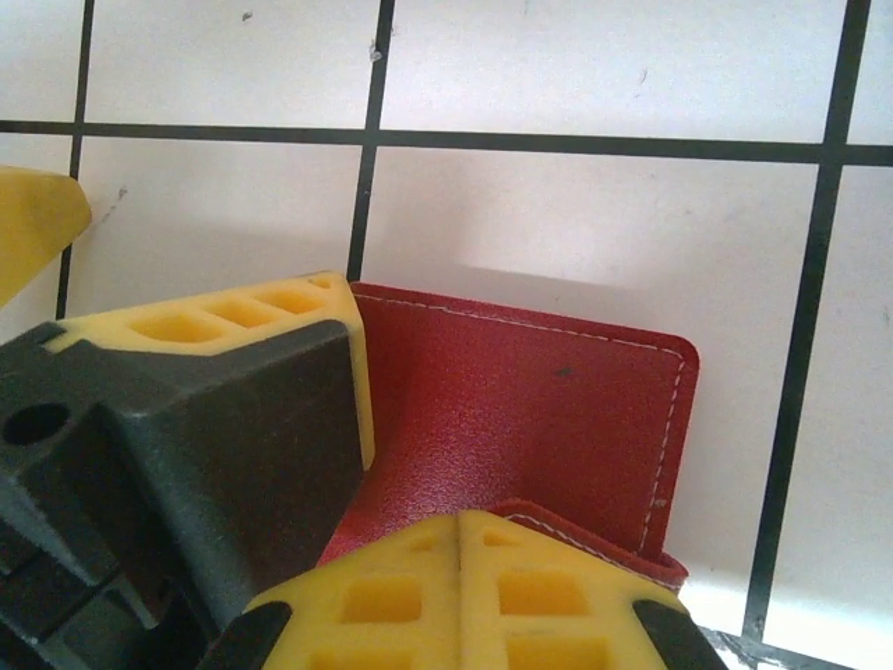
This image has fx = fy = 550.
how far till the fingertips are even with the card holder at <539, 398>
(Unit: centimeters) 2.8cm
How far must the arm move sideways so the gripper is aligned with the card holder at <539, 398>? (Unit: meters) Right: 0.017m
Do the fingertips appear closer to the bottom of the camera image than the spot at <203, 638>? No
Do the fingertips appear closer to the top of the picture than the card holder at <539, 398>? No
